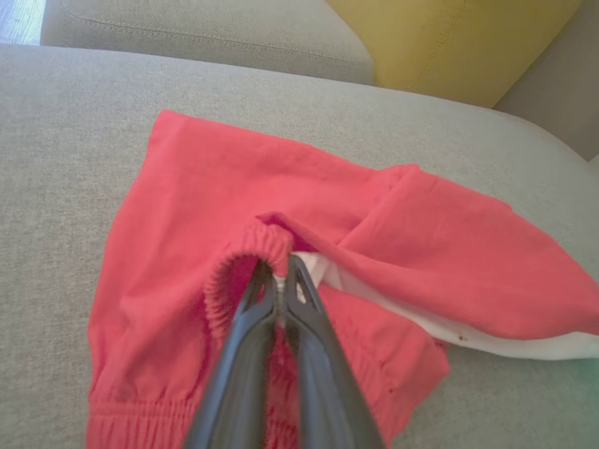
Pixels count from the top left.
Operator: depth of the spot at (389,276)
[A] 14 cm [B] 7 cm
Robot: A
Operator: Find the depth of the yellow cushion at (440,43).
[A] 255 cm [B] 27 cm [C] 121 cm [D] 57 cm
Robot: D
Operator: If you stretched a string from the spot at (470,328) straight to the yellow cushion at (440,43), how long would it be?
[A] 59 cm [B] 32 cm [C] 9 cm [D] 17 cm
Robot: A
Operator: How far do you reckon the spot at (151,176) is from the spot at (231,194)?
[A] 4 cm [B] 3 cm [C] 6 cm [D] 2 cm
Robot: A
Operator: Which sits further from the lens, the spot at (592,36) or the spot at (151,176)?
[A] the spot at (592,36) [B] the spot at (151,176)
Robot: A
